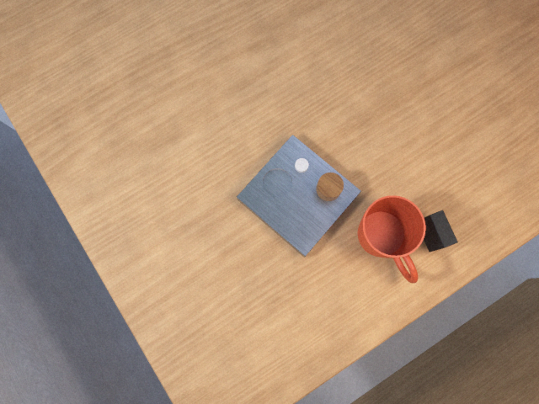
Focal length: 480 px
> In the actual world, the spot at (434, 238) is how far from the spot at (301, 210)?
20 cm
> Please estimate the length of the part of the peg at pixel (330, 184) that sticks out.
3 cm
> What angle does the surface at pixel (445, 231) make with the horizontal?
0 deg
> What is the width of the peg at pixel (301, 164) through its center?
2 cm
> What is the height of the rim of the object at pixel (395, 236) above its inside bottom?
8 cm
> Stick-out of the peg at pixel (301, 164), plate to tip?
1 cm
